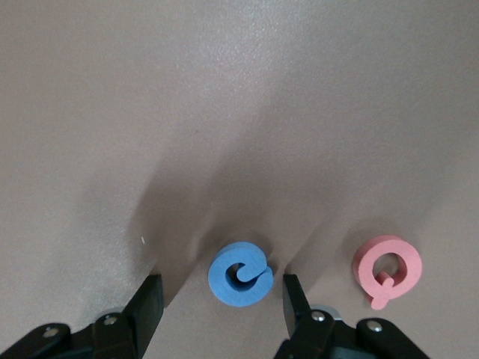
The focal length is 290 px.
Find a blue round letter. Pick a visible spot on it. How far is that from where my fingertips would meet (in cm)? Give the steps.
Where the fingertips would meet: at (222, 286), depth ≈ 16.4 cm
Blue round letter: at (239, 274), depth ≈ 14.5 cm
Ahead = object depth − fingertip depth = 14.5 − 16.4 = -1.9 cm
Right of the fingertips ≈ 1.0 cm
Down from the fingertips ≈ -1.3 cm
Distance = √(ahead² + right² + down²) = √((-1.9)² + 1.0² + (-1.3)²) = 2.5 cm
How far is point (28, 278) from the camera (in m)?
0.150
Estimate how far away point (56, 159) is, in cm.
14.0
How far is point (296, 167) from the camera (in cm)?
14.4
